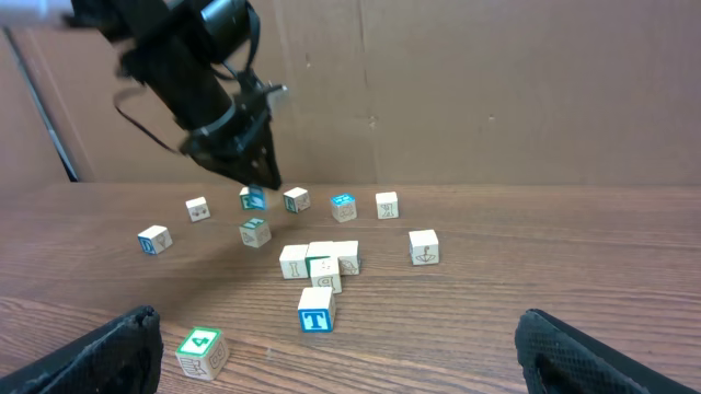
Input: Which appears later when sweeping across the photo from right to left, the white-and-blue cube at (344,211) or the pale cube at (154,236)?
Output: the pale cube
Input: Sliding the pale cube at (154,236) straight sideways in the image until it meets the white-and-blue cube at (344,211), which direction would it travel: left or right?
Output: right
